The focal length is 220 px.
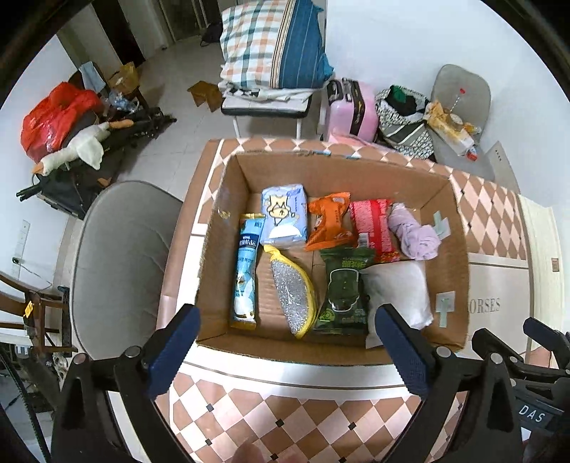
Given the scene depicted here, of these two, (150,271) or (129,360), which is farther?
(150,271)

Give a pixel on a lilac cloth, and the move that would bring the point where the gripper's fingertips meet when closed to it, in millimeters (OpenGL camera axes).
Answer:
[413, 232], offset (183, 49, -146)

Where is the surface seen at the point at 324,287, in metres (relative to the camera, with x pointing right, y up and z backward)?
(0.056, -0.067, -0.311)

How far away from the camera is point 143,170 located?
1.277 meters

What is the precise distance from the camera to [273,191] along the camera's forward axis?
327mm

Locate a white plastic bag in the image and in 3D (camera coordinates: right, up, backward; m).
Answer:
[399,289], at (0.139, -0.058, -0.239)

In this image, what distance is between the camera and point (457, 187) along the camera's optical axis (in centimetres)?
35.6

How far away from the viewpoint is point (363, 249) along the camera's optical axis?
293mm

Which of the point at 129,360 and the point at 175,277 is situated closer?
the point at 129,360

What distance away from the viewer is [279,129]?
129.3 centimetres

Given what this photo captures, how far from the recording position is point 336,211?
0.966ft

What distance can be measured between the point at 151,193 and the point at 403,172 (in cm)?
42.7

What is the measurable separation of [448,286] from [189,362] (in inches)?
15.95

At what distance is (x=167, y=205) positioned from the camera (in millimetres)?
390

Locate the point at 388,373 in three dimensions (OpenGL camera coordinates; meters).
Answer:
(0.158, -0.202, -0.266)

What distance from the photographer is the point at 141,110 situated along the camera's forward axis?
1.141 m

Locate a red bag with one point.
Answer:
(53, 118)

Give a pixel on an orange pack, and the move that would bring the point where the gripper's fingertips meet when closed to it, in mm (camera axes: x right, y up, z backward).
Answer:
(327, 221), offset (56, 63, -159)

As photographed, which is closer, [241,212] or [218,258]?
[218,258]

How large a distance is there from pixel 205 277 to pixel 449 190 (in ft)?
1.150

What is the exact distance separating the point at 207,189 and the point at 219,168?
0.160 ft

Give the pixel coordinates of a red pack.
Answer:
[374, 224]

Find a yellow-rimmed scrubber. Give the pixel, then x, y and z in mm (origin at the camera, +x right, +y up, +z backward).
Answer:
[292,296], at (8, -69, -274)
